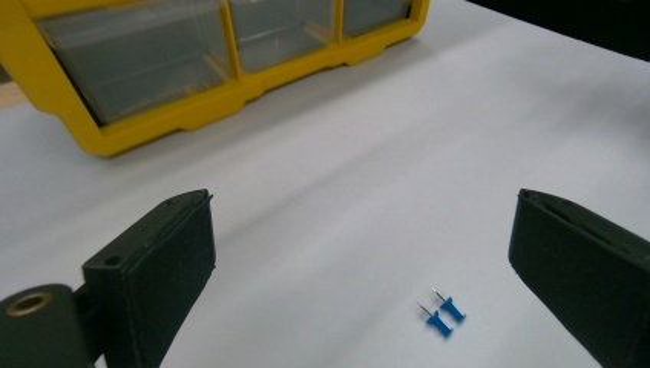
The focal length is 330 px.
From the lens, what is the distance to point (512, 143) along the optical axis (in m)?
0.293

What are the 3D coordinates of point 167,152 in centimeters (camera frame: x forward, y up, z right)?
(27.5, 2.6, -13.0)

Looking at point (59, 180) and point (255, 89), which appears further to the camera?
point (255, 89)

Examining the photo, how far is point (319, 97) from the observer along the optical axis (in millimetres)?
333

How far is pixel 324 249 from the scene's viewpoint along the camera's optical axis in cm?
21.7

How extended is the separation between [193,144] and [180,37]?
84mm

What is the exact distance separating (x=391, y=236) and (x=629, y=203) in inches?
7.33

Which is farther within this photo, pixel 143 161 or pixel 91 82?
pixel 143 161

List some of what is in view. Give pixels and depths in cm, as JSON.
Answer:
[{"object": "pins", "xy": [439, 324], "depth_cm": 18.4}]

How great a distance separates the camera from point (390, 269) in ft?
0.683

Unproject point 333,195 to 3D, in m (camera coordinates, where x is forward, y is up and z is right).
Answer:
(0.248, -0.008, 0.006)

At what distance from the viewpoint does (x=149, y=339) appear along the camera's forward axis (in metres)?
0.064

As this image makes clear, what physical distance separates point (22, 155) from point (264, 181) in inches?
7.92

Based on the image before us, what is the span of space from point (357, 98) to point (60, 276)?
0.274 meters

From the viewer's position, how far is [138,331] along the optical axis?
2.41 inches

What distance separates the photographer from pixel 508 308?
19.2 cm

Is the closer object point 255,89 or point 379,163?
point 379,163

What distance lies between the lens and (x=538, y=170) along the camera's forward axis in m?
0.270
